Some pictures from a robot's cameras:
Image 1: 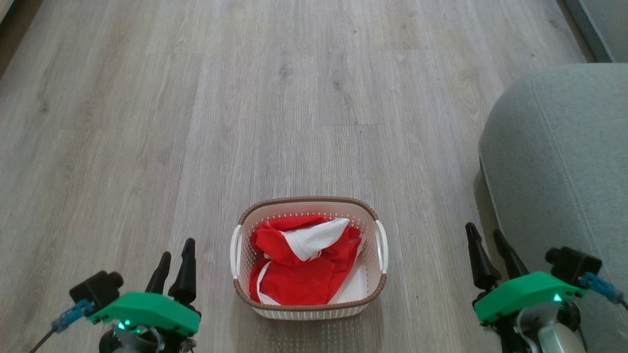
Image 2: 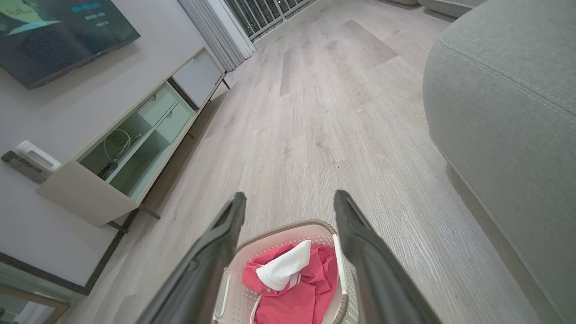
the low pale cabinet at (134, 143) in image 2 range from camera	1.4 metres
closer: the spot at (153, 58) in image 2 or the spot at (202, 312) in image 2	The spot at (202, 312) in image 2
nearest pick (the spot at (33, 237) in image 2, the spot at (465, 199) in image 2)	The spot at (465, 199) in image 2
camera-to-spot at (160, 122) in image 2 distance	1.6 metres
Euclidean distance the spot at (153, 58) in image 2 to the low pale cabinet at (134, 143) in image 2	1.3 metres
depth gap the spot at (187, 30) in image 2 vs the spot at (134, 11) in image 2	0.8 metres
